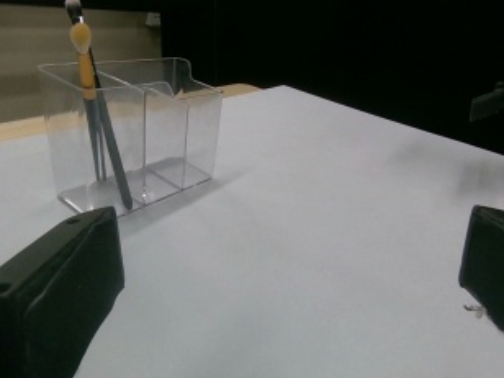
Question: Confirm or deny: the organizer is wider than 24cm. Answer in JSON.
Answer: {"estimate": false}

Question: Which is further off, the brush at (81, 31) or the organizer? Answer in JSON.
Answer: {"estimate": "organizer"}

